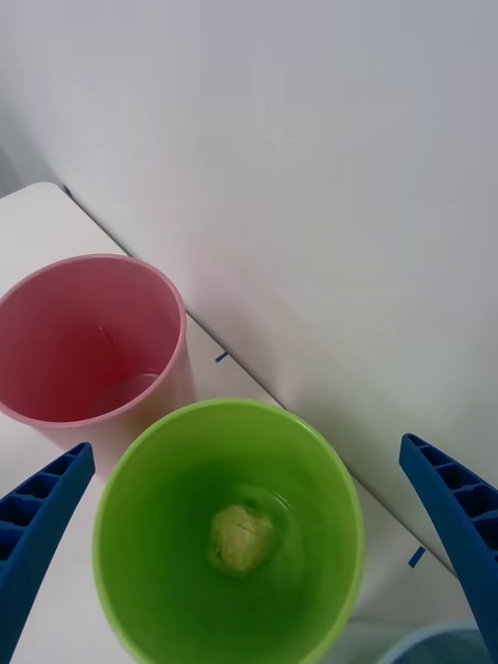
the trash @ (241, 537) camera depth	41.5 cm
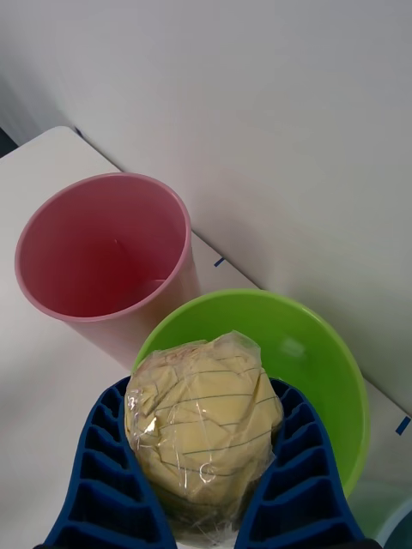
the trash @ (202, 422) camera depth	10.0 cm
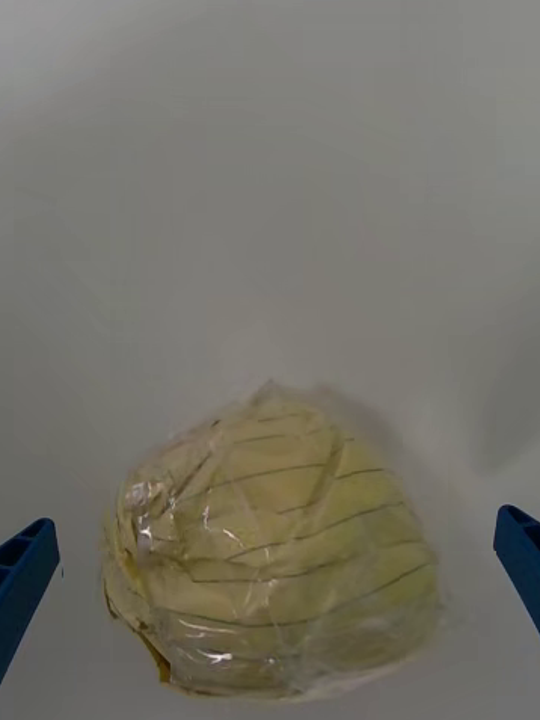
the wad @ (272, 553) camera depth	10.2 cm
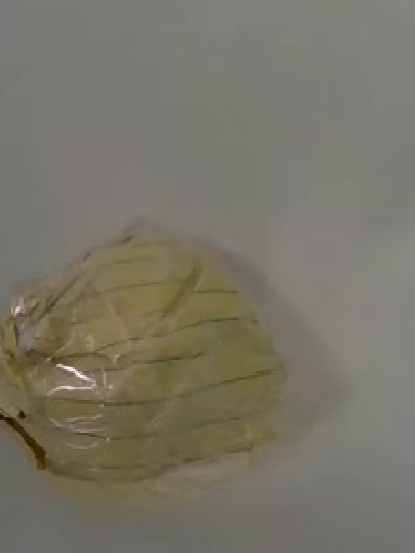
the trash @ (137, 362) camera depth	14.2 cm
